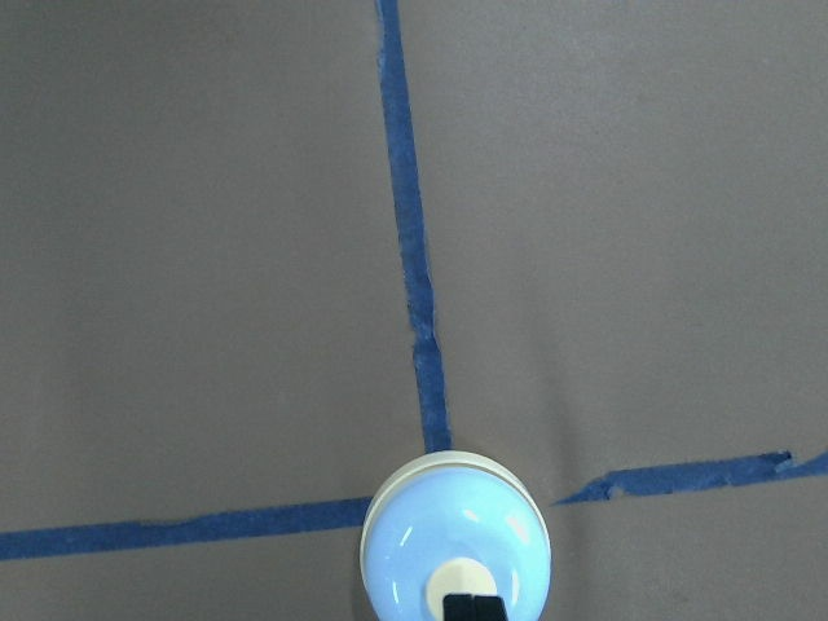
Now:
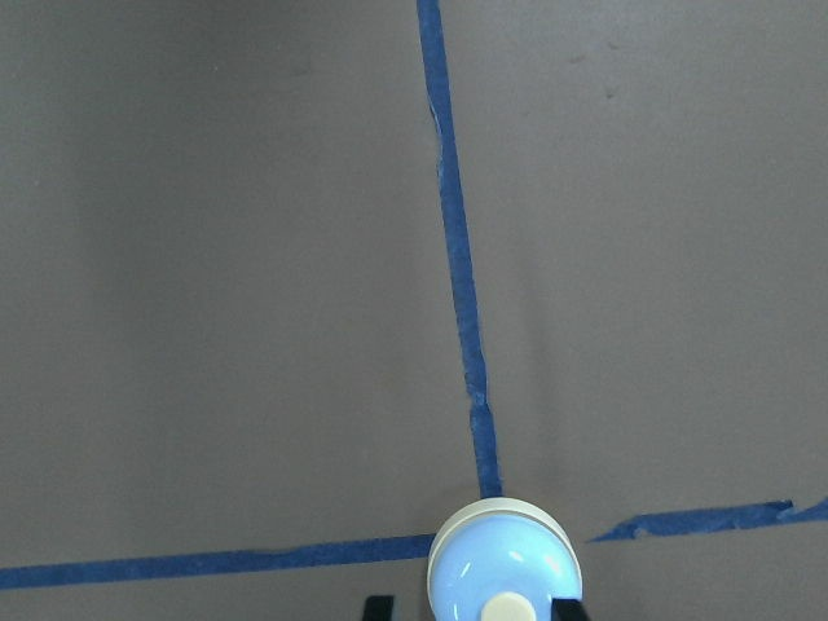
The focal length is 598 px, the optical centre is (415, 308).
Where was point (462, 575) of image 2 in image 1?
[400, 539]
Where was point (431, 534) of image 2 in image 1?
[366, 497]
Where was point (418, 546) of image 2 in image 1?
[349, 512]
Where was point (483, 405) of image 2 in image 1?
[429, 339]
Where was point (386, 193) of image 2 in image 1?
[316, 82]
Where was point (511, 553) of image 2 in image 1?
[464, 511]
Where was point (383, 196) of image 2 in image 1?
[313, 85]
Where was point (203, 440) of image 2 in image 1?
[79, 383]
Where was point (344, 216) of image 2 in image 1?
[264, 109]
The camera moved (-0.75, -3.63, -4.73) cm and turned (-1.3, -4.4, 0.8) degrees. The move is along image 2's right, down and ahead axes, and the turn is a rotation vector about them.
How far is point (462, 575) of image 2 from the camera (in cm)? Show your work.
Same point in image 1: (400, 539)
Lens distortion: small
Corrected for the turn = (400, 539) rotated by (1.3, 4.4, -0.8) degrees = (449, 524)
Parallax in y = 524 - 575 = -51 px
Pixels from centre = 524 - 308 = 216 px
Depth = (focal length × move down - pixels from centre × move ahead) / parallax = (598 × (-3.63) - 216 × (-4.73)) / (-51) = (-2170.74 - (-1021.68)) / (-51) = -1149.06 / (-51) = 22.5 cm
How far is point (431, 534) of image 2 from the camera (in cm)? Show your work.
Same point in image 1: (366, 497)
Lens distortion: small
Corrected for the turn = (366, 497) rotated by (1.3, 4.4, -0.8) degrees = (415, 482)
Parallax in y = 482 - 534 = -52 px
Pixels from centre = 482 - 308 = 174 px
Depth = (focal length × move down - pixels from centre × move ahead) / parallax = (598 × (-3.63) - 174 × (-4.73)) / (-52) = (-2170.74 - (-823.02)) / (-52) = -1347.72 / (-52) = 25.9 cm
